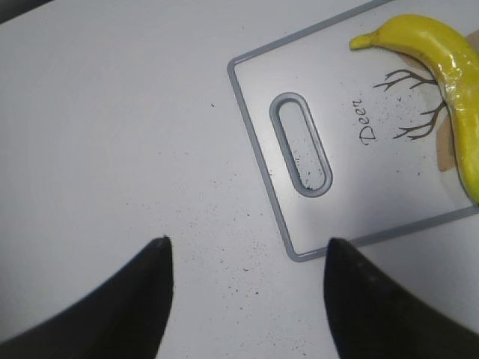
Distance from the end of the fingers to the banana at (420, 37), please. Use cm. 28.9
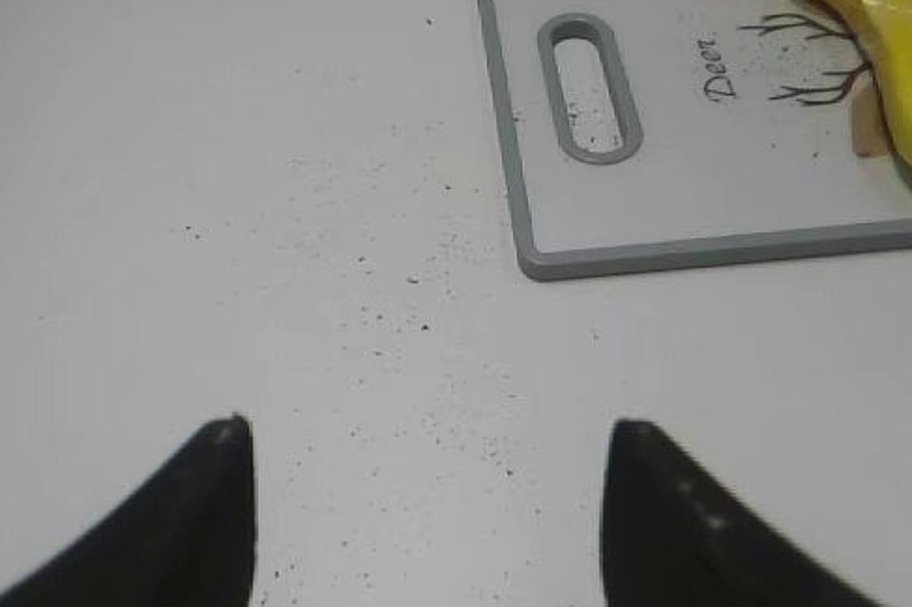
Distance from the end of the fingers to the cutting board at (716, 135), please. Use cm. 35.6
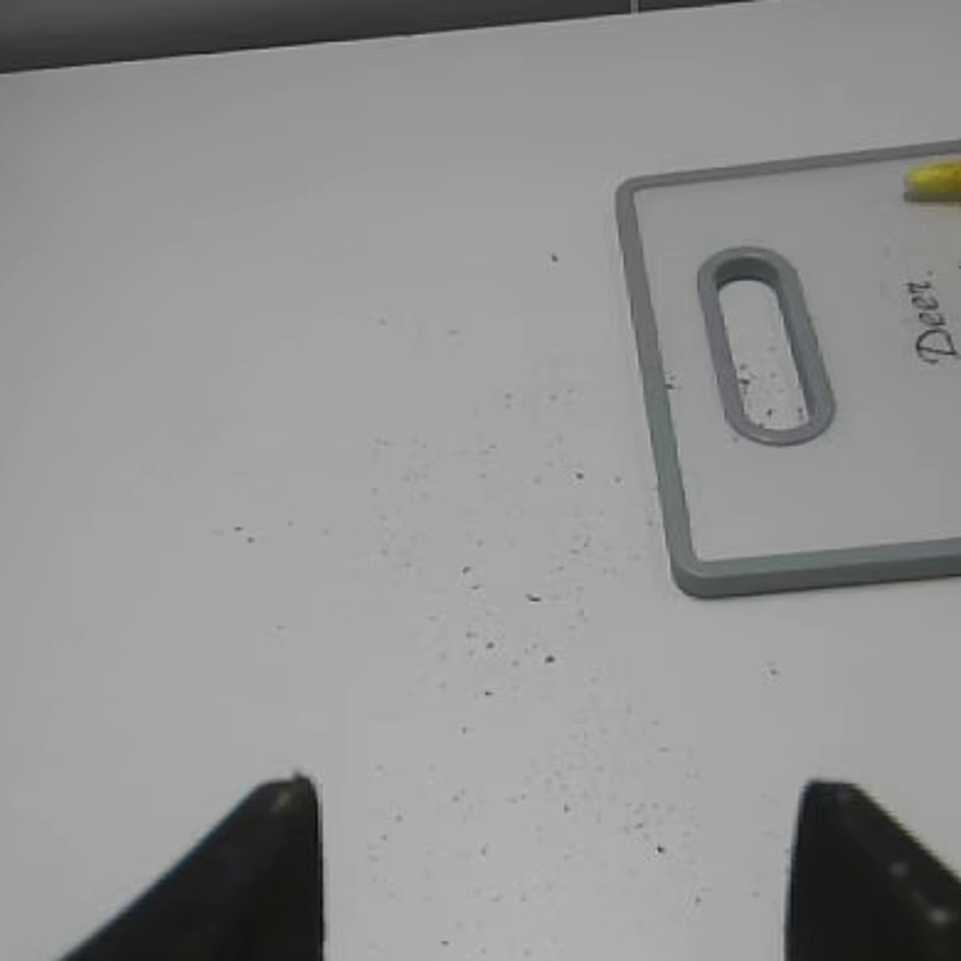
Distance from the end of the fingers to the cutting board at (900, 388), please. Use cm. 36.2
